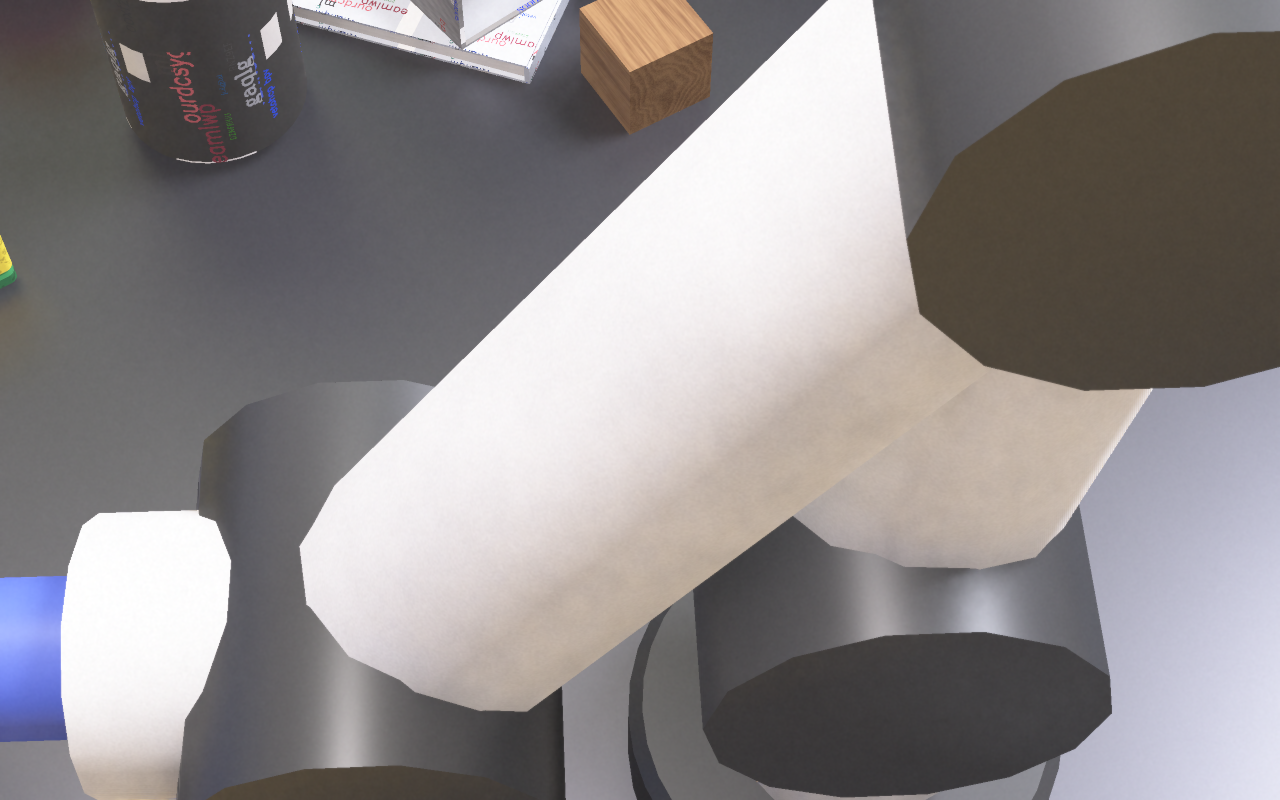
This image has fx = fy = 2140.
Of the spot at pixel (81, 552) and the cube at (645, 57), the one with the larger depth is the cube at (645, 57).
Seen from the camera, of the spot at pixel (1253, 179) and the spot at pixel (1023, 591) the further one is the spot at pixel (1023, 591).
Looking at the spot at pixel (36, 747) and the spot at pixel (563, 682), the one further back is the spot at pixel (36, 747).
Seen from the camera, the spot at pixel (151, 535) lies at a depth of 52.9 centimetres.
The spot at pixel (1038, 712) is at a depth of 49.4 centimetres.
The vector from the cube at (645, 57) to the spot at pixel (36, 747) has a length of 30.3 centimetres.
The 3D distance between the spot at pixel (563, 682) and the spot at pixel (1253, 179) comes to 22.8 centimetres.
